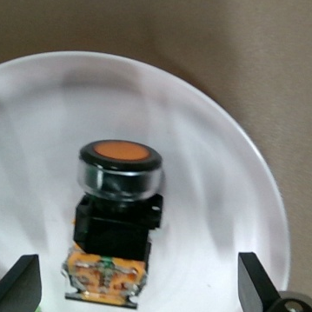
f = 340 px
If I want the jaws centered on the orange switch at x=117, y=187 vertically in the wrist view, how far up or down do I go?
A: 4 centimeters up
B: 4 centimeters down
A

